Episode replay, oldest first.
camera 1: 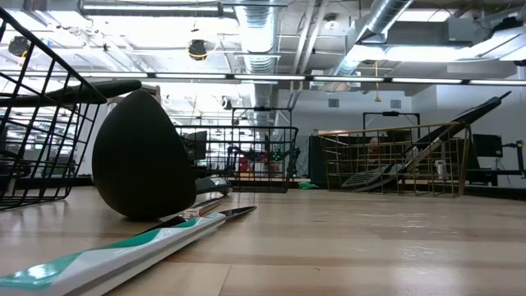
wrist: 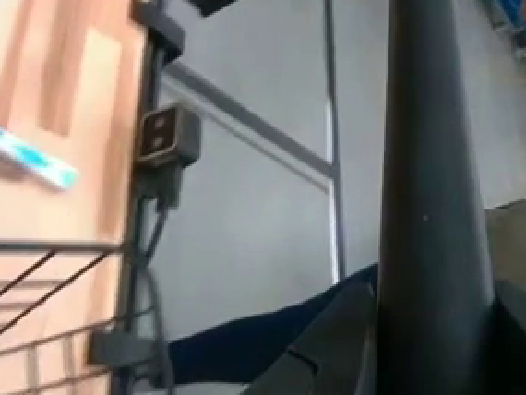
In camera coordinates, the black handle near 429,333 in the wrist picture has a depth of 0.084 meters.
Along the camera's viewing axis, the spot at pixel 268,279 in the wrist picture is 1.912 meters out.
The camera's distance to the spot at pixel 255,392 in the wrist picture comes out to 0.068 meters.
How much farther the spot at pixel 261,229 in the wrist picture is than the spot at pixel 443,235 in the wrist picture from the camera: 1.867 meters.
